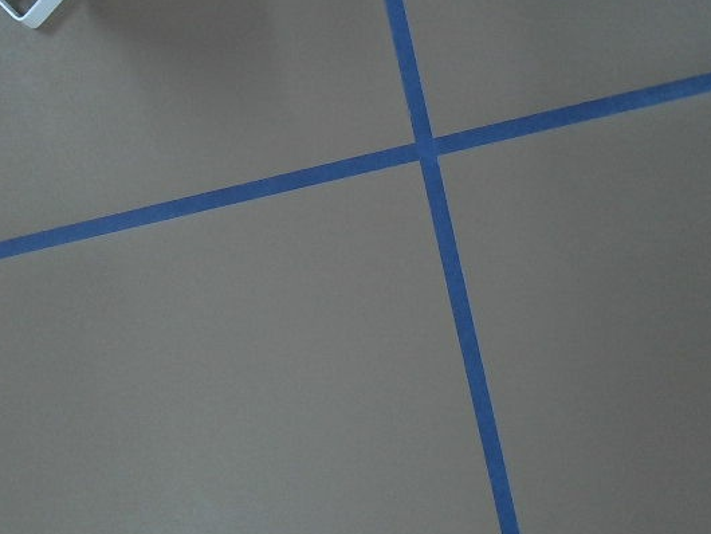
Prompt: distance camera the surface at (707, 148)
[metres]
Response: 0.335 m

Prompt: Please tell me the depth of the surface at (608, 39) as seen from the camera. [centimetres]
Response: 33.6 cm

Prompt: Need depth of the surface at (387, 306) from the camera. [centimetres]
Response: 35.3 cm

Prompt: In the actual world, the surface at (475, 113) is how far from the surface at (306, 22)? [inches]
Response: 4.2 in

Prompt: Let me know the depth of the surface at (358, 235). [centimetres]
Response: 35.2 cm

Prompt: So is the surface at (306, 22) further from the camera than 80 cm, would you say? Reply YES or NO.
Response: NO

